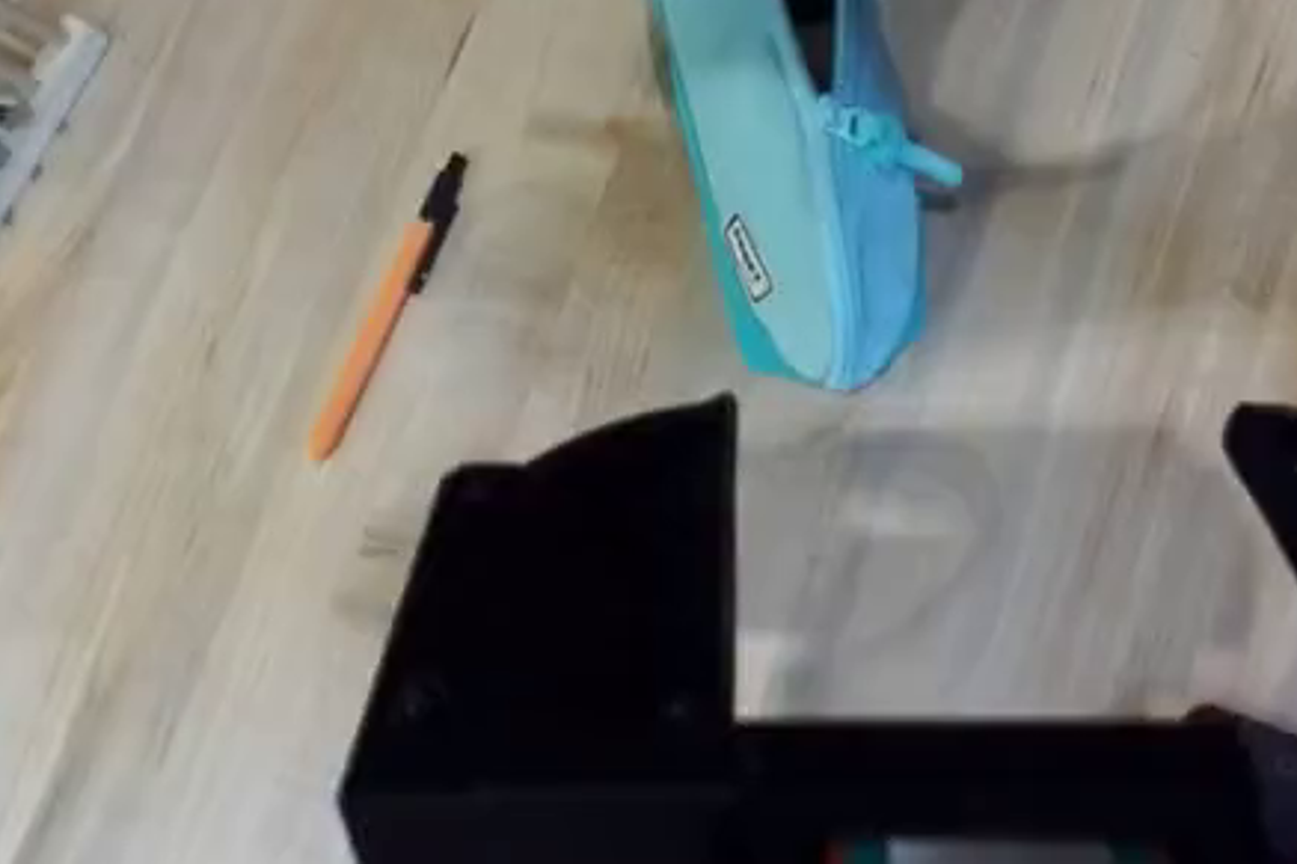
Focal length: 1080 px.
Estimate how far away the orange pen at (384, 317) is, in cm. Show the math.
Physical size ≈ 14.6 cm
Opposite edges: (318, 459), (460, 155)
Apparent size = √((460 − 318)² + (459 − 155)²) = 336 px
Distance from the camera = focal length × physical size ÷ apparent size = 1080 × 14.6 ÷ 336 = 46.9 cm
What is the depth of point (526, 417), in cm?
45.8
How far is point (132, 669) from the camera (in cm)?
46.3
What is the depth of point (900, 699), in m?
0.418
